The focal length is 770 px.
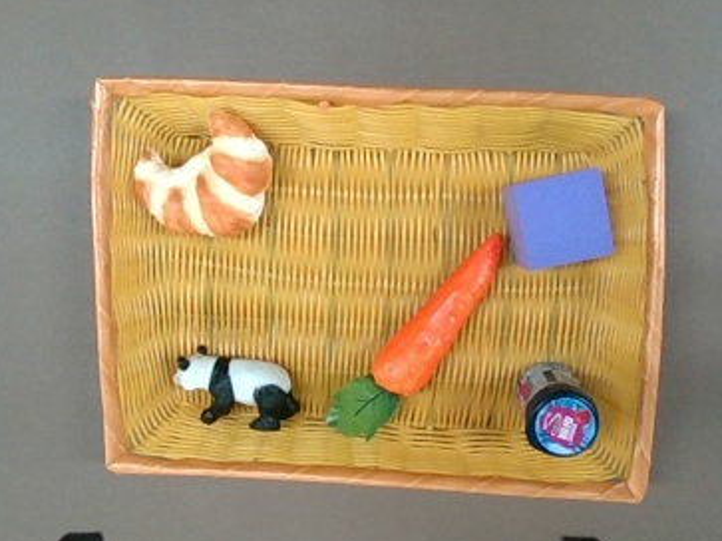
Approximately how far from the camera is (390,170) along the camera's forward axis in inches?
23.25

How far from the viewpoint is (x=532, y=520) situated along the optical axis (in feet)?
2.001

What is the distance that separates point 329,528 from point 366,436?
0.341 feet

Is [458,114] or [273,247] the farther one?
[273,247]

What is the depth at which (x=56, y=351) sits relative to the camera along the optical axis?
2.047ft

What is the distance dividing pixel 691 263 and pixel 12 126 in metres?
0.537

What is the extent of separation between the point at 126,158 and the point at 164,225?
0.055 meters

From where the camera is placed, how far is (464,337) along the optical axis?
1.948 feet

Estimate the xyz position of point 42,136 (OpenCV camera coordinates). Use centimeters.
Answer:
(-24.8, -10.5, 61.0)

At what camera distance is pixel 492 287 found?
588 millimetres

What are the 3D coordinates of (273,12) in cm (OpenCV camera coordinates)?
(-6.6, -19.5, 59.0)

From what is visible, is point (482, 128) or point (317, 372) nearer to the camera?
point (482, 128)

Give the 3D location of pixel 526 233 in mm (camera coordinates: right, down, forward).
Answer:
(113, -25, 526)

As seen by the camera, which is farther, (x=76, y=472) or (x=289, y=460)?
(x=76, y=472)

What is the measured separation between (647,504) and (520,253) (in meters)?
0.237

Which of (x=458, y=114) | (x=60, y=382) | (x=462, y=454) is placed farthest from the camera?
(x=60, y=382)

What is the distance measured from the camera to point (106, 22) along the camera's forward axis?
0.599 meters

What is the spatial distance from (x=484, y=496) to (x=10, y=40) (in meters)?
0.515

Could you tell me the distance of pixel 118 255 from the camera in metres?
0.571

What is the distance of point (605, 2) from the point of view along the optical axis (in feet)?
1.878

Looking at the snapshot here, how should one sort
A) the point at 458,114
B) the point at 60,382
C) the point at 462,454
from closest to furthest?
1. the point at 458,114
2. the point at 462,454
3. the point at 60,382

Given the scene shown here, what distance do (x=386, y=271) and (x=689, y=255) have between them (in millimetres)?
232

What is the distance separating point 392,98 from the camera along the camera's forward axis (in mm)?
528
